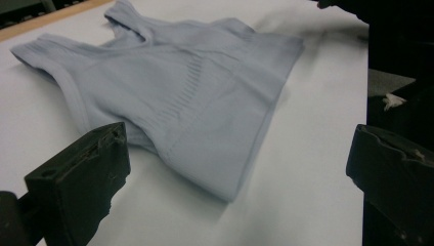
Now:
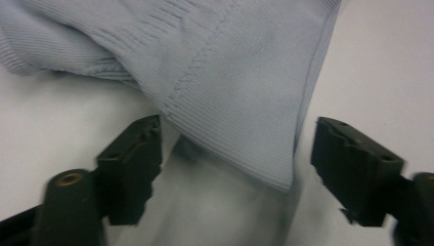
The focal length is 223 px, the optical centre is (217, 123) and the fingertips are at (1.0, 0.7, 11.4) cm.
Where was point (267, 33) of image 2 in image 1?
[227, 120]
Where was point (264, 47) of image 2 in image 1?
[225, 127]
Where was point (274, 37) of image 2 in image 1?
[232, 122]
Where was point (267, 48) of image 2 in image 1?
[227, 128]
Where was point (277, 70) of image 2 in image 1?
[235, 141]
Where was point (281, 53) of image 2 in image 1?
[236, 130]
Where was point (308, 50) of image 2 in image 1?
[254, 129]
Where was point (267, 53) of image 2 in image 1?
[227, 130]
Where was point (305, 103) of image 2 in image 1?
[251, 158]
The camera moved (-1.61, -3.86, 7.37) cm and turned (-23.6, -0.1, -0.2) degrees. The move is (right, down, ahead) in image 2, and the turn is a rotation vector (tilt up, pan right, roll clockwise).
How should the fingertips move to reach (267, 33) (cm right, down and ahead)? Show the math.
Match in image 1: (227, 120)
Lens distortion: small
Without the rotation = (227, 120) rotated by (23.6, 0.1, 0.2) degrees = (229, 22)
Shift in x = 229 − 267 = -38 px
Pixels from centre = 229 − 217 = 12 px
Depth = (focal length × move right − pixels from centre × move ahead) / shift = (223 × (-1.61) − 12 × 7.37) / (-38) = (-359.03 − 88.44) / (-38) = -447.47 / (-38) = 11.8 cm
Right of the camera = (x − centre x) × depth / focal length = (267 − 217) × 11.8 / 223 = 2.6 cm
Down from the camera = (y − centre y) × depth / focal length = (33 − 123) × 11.8 / 223 = -4.8 cm
Offset = (right, down, depth) − fingertips = (2.6, -4.8, 11.8) − (1.0, 0.7, 11.4) = (1.6, -5.5, 0.4) cm
Would the fingertips close on that exact spot? no
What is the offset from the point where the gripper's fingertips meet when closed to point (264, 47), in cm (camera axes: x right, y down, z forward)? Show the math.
Match in image 1: (225, 127)
Lens distortion: small
Without the rotation = (225, 127) rotated by (23.6, 0.1, 0.2) degrees = (226, 30)
Shift in x = 226 − 264 = -38 px
Pixels from centre = 226 − 217 = 9 px
Depth = (focal length × move right − pixels from centre × move ahead) / shift = (223 × (-1.61) − 9 × 7.37) / (-38) = (-359.03 − 66.33) / (-38) = -425.36 / (-38) = 11.2 cm
Right of the camera = (x − centre x) × depth / focal length = (264 − 217) × 11.2 / 223 = 2.4 cm
Down from the camera = (y − centre y) × depth / focal length = (47 − 123) × 11.2 / 223 = -3.8 cm
Offset = (right, down, depth) − fingertips = (2.4, -3.8, 11.2) − (1.0, 0.7, 11.4) = (1.4, -4.5, -0.2) cm
Would the fingertips close on that exact spot? no
